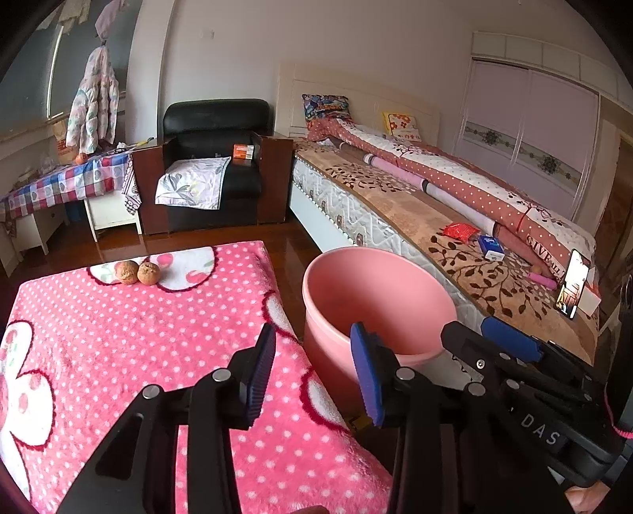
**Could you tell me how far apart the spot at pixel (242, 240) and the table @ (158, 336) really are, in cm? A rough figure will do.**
About 114 centimeters, straight-line.

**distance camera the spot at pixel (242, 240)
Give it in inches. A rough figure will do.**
I'd estimate 53 inches.

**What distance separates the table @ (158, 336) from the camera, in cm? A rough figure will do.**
It's about 24 centimeters away.

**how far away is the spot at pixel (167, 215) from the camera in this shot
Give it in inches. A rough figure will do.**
I'd say 47 inches.

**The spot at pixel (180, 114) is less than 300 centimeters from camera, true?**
Yep

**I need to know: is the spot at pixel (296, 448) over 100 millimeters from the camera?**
Yep

